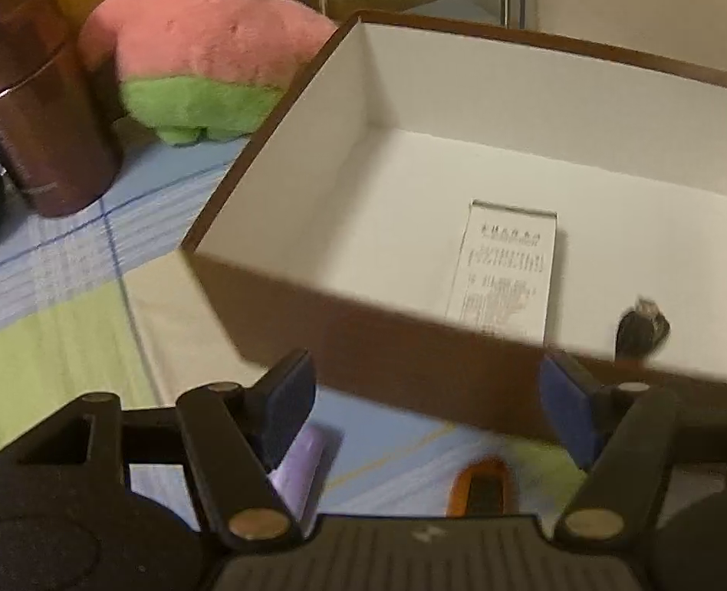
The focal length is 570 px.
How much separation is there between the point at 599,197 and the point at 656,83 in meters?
0.101

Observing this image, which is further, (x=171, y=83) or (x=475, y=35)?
(x=171, y=83)

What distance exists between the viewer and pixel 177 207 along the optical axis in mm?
447

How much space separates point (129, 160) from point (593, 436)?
19.13 inches

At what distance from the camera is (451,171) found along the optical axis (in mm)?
438

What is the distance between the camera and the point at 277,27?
0.423 meters

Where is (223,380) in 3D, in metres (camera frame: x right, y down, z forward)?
(-0.090, 0.055, 0.358)

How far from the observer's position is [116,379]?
36.3 centimetres

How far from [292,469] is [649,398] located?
23.2 cm

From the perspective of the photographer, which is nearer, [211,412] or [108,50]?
[211,412]

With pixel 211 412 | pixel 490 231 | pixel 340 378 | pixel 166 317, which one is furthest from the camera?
pixel 166 317

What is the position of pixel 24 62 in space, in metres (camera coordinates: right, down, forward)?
(-0.260, -0.162, 0.349)

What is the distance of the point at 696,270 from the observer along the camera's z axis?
0.364 meters

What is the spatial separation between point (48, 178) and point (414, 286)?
1.031ft

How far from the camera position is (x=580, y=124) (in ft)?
1.301

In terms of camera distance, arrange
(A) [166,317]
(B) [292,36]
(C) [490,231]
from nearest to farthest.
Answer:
1. (C) [490,231]
2. (A) [166,317]
3. (B) [292,36]

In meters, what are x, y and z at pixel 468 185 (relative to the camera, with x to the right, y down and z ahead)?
(0.080, -0.084, 0.428)

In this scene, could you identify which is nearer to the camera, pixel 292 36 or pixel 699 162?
pixel 699 162

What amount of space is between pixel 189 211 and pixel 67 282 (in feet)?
0.384

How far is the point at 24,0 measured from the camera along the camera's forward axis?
32.8 centimetres

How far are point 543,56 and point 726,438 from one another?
0.345 metres

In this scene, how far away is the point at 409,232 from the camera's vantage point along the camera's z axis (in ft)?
1.339

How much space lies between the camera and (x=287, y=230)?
36.3 centimetres
